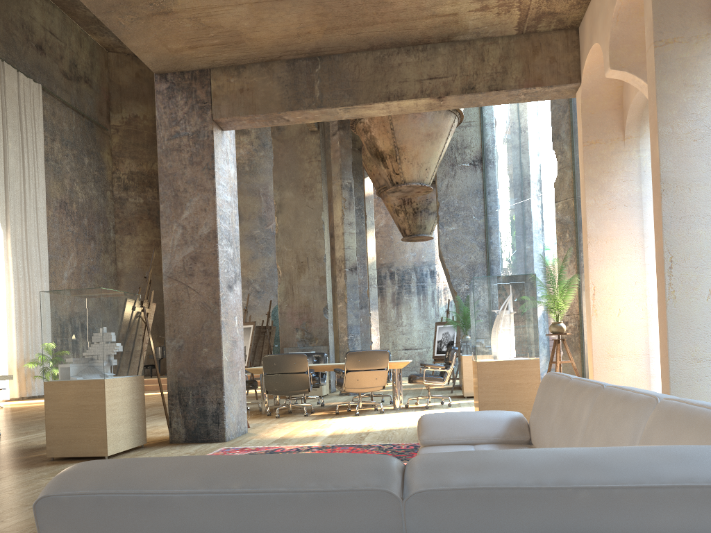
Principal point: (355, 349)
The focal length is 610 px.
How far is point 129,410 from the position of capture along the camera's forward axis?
19.3 feet

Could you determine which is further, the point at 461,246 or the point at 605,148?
the point at 461,246

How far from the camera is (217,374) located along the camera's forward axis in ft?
20.6

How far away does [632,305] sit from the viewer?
5787mm

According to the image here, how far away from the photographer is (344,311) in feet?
40.3

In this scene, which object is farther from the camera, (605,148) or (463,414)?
(605,148)

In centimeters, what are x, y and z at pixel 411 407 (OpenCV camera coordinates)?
(84, 88, 921)

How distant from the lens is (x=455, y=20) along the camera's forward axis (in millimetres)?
5565

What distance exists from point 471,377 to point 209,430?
5.31 meters

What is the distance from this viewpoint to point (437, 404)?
31.1 ft

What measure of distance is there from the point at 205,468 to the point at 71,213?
19979mm

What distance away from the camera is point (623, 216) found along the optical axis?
5795 millimetres

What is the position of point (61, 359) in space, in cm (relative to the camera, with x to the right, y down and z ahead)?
(-2103, 78, 4363)

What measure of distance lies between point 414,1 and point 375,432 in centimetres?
408

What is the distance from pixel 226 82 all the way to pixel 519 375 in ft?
13.7

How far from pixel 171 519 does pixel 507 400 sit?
5349 millimetres

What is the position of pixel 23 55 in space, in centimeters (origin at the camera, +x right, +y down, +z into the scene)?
(-902, -797, 1659)

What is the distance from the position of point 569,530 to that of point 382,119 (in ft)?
33.3

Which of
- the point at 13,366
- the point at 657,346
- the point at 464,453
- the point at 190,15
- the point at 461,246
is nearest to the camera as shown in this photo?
the point at 464,453

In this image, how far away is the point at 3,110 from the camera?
1543 centimetres

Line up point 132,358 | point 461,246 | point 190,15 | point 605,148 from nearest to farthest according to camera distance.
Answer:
point 190,15 < point 605,148 < point 461,246 < point 132,358

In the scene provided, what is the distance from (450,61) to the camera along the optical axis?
5.95 m
